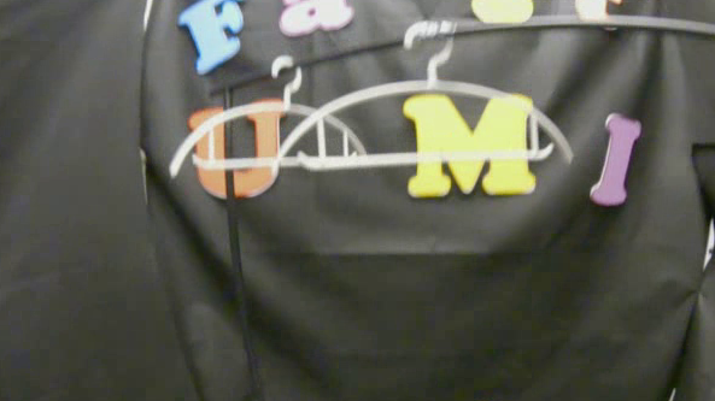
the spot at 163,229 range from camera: 110 centimetres
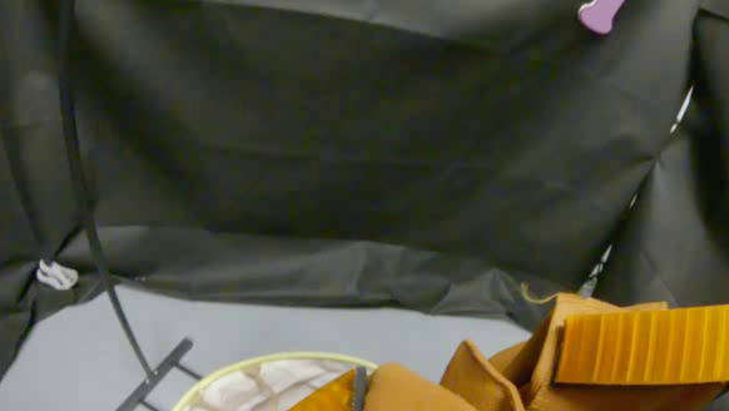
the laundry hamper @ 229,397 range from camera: 47 centimetres
